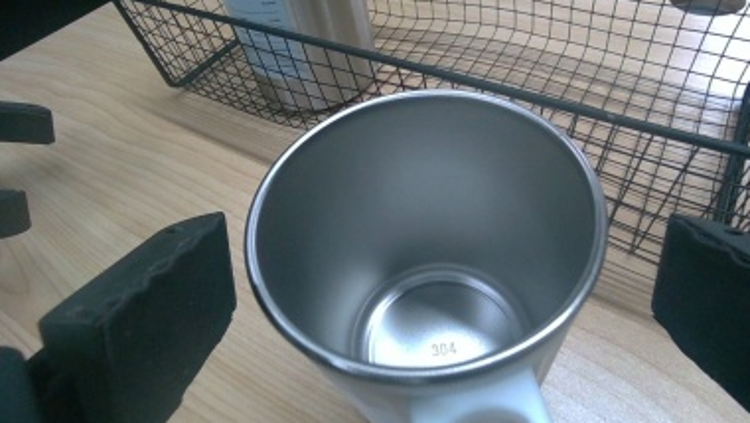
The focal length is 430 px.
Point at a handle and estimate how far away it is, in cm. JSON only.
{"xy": [498, 404], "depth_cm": 8.3}
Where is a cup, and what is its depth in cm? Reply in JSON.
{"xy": [427, 236], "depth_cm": 16.0}
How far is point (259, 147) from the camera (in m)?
0.283
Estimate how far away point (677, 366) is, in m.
0.168
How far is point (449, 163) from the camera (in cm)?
14.3
